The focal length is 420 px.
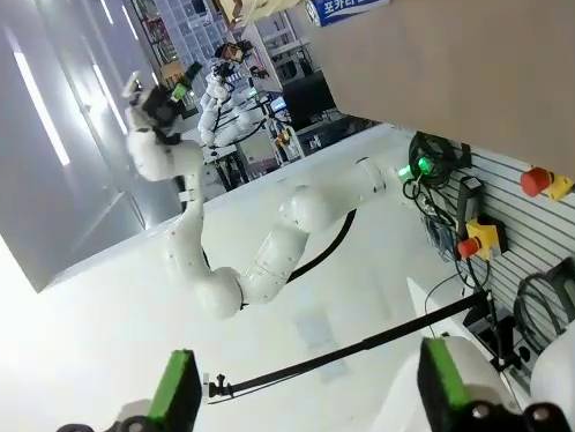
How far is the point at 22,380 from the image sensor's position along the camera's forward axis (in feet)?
4.758

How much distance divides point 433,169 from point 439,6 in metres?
0.498

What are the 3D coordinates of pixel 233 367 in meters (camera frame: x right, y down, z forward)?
(-0.187, 0.537, 1.414)

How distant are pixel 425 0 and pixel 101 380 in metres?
1.602

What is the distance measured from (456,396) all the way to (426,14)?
616mm

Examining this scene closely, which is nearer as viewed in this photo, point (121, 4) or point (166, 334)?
point (166, 334)

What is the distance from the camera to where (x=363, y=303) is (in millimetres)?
1379

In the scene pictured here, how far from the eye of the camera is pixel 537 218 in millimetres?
679

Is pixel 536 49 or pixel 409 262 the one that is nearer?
pixel 536 49

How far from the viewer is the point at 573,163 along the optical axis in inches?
16.24

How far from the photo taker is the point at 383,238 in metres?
1.340

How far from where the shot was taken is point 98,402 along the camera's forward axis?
57.34 inches

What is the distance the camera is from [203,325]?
1.382 metres

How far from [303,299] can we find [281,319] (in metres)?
0.101

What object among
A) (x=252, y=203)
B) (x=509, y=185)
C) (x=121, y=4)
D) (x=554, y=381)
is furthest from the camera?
(x=121, y=4)

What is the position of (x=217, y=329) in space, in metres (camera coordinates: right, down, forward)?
(-0.237, 0.388, 1.386)

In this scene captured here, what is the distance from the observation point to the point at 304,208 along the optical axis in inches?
40.57
